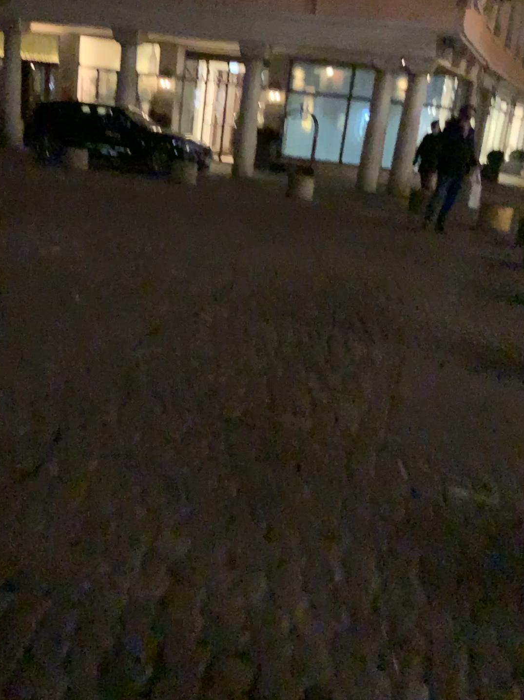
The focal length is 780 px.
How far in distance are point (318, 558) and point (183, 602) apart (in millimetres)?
453

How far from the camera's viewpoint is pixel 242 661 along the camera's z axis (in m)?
1.73

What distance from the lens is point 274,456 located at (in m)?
2.82

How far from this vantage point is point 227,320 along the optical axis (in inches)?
178

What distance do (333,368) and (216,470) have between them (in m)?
1.48

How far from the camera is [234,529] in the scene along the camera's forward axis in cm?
227

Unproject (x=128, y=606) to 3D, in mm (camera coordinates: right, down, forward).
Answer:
(-316, 604, 1844)

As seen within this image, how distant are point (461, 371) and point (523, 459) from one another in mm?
1123

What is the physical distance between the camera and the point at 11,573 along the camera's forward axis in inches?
74.7

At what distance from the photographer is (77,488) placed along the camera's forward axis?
2.35 m

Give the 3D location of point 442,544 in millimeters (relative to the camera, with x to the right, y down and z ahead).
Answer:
(541, 579, 2365)

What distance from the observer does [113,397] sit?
3119 mm

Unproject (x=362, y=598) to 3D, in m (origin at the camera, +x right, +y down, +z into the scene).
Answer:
(0.26, 0.64, 2.03)

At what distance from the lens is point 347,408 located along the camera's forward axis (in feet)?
11.2

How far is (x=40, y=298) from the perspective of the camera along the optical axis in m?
4.30
